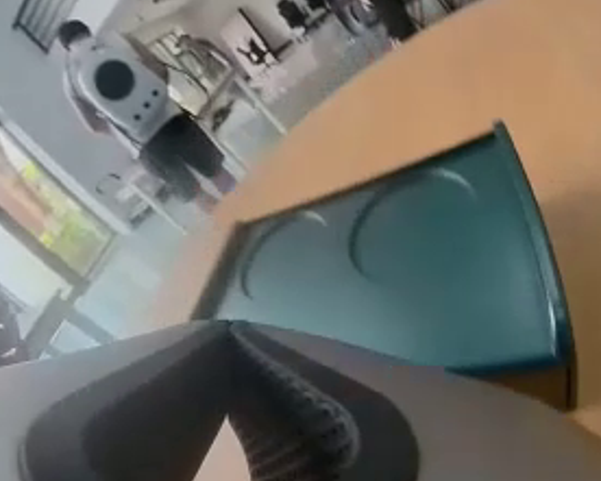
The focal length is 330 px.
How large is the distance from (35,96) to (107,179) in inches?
80.04

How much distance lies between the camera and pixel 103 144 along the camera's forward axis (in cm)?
518.8

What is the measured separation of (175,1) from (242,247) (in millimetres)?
7999

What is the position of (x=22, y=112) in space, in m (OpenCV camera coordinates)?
(-4.587, -1.918, 3.961)

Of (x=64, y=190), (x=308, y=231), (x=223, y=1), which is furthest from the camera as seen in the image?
(x=223, y=1)

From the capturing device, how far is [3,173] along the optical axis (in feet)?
12.64

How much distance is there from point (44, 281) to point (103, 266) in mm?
1039

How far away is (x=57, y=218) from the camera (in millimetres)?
4560

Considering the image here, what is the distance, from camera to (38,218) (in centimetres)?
427.5

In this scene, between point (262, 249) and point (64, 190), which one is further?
point (64, 190)

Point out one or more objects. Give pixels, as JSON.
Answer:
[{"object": "box", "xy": [410, 253]}]

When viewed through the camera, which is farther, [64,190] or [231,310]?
[64,190]

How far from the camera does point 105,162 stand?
5.16 meters

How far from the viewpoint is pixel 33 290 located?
13.284 feet

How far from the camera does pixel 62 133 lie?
452.6cm

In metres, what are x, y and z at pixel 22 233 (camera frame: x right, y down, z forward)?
(-4.189, 0.132, 4.027)

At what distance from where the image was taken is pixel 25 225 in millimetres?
4079

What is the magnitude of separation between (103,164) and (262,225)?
6039mm
